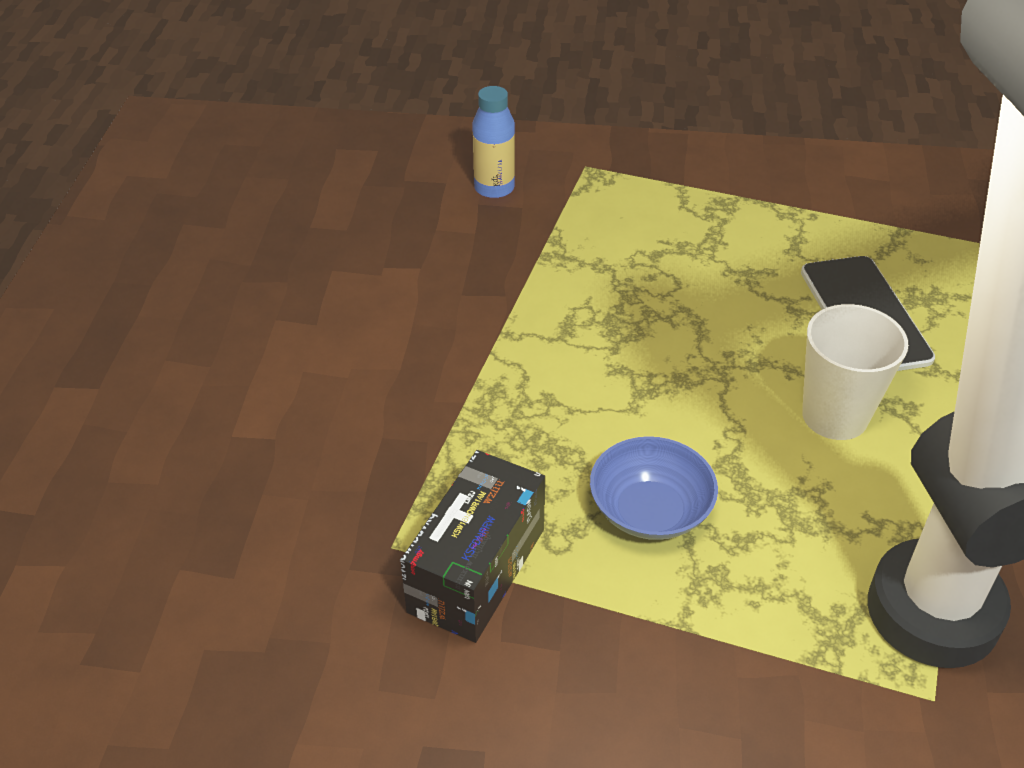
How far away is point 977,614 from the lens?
85.9cm

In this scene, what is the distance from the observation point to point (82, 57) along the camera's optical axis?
2.77 metres

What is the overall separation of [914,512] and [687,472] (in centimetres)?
18.9

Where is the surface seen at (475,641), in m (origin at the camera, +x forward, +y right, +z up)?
(0.881, -0.027, -0.192)

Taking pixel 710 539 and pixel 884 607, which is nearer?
pixel 884 607

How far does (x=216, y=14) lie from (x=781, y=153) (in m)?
2.00

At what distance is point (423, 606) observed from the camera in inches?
34.74

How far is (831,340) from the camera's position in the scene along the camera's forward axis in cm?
102.5

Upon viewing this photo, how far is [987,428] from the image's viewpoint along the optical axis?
0.71m

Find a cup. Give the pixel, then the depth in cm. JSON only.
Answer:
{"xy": [842, 388], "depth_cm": 97.2}

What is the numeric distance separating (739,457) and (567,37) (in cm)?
203.0

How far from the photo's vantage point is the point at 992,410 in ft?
2.30

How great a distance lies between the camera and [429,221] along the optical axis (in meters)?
1.25

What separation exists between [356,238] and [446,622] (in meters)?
0.49

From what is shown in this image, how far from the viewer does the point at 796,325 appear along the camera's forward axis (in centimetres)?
113.0

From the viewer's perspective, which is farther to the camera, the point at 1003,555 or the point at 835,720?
the point at 835,720

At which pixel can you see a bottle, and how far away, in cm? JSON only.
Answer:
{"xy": [493, 144], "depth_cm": 122.6}

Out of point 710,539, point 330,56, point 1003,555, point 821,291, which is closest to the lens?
point 1003,555

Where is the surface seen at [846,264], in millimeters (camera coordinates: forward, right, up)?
(1181, 335, 120)
